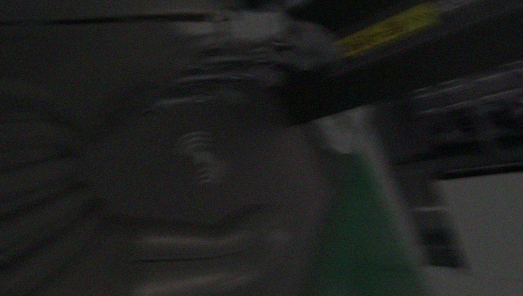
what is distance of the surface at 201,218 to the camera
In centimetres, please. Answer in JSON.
{"estimate_cm": 26.0}
